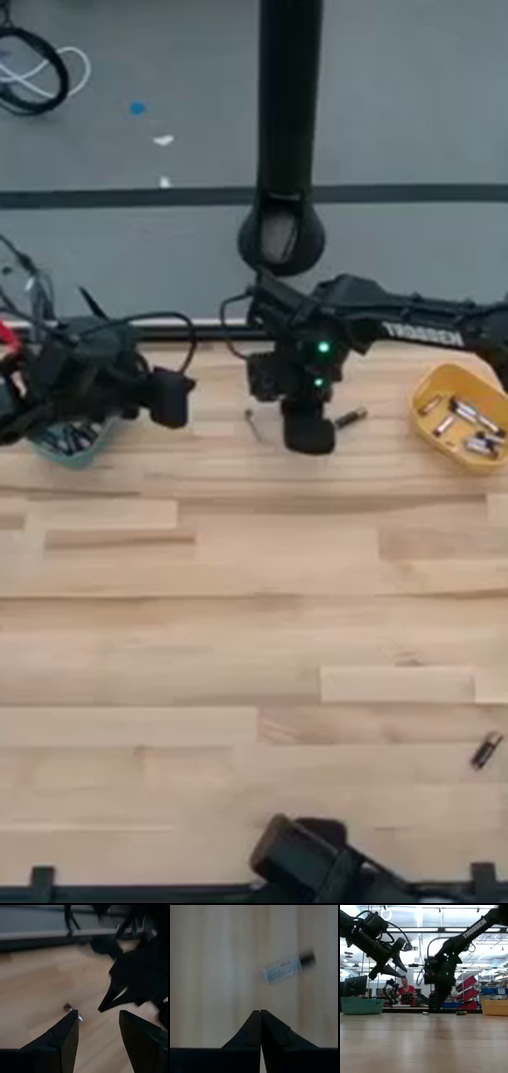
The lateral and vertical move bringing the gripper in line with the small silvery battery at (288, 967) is 2.7 centimeters right and 2.8 centimeters up.
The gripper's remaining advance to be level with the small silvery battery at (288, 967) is 2.9 centimeters.
